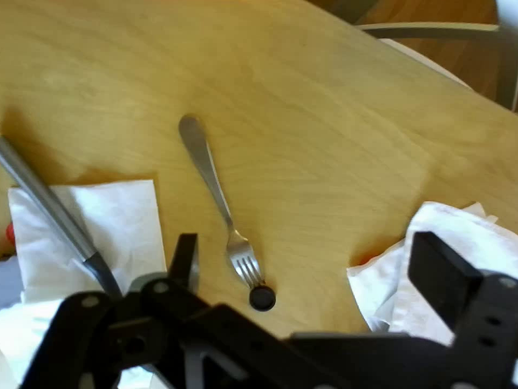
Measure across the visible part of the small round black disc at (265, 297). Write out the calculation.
Real size: about 3.1 cm
Opposite edges: (249, 297), (275, 297)
Apparent size = 275 - 249 = 26 px
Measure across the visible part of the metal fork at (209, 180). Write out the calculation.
Real size: about 20.8 cm
Opposite edges: (183, 116), (254, 287)
Apparent size = sqrt((254 - 183)^2 + (287 - 116)^2) = 185 px
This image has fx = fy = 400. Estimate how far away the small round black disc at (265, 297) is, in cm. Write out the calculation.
Distance = focal length * real size / apparent size = 400 * 3.1 / 26 = 47.7 cm
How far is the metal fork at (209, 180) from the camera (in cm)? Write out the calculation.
Distance = focal length * real size / apparent size = 400 * 20.8 / 185 = 45.0 cm
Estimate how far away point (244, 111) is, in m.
0.399
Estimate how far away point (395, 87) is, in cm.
38.6
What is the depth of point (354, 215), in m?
0.430
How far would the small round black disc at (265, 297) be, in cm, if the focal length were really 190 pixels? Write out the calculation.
Distance = focal length * real size / apparent size = 190 * 3.1 / 26 = 22.7 cm
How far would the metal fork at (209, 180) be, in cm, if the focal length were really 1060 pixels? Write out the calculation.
Distance = focal length * real size / apparent size = 1060 * 20.8 / 185 = 119.2 cm
